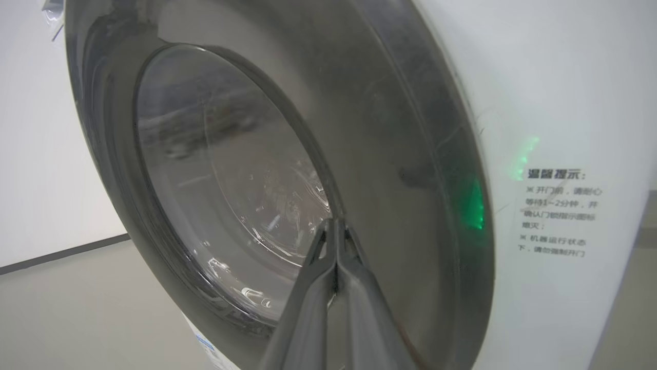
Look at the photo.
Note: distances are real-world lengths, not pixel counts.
Calculate the distance from the spot at pixel (128,347) to the spot at pixel (105,353). Answer in a sentence.
=> As the crow flies, the spot at pixel (128,347) to the spot at pixel (105,353) is 87 millimeters.
So how far is the spot at pixel (181,355) from the spot at pixel (69,227)? Answer in a sentence.
=> Taking depth into account, the spot at pixel (181,355) and the spot at pixel (69,227) are 1033 millimeters apart.
What depth would a depth sensor at the camera report for the spot at pixel (69,227)? Answer in a sentence.
=> The photo places the spot at pixel (69,227) at a depth of 1208 millimeters.
closer to camera: the spot at pixel (72,261) or the spot at pixel (181,355)? Answer in a sentence.
=> Of the spot at pixel (72,261) and the spot at pixel (181,355), the camera is closer to the spot at pixel (181,355).
Find the depth of the spot at pixel (105,353). Answer in a sentence.
=> From where the picture was taken, the spot at pixel (105,353) is about 792 millimeters away.
Distance of the spot at pixel (128,347) from the lens? Answer in a sentence.
=> The spot at pixel (128,347) appears at a camera distance of 788 millimeters.
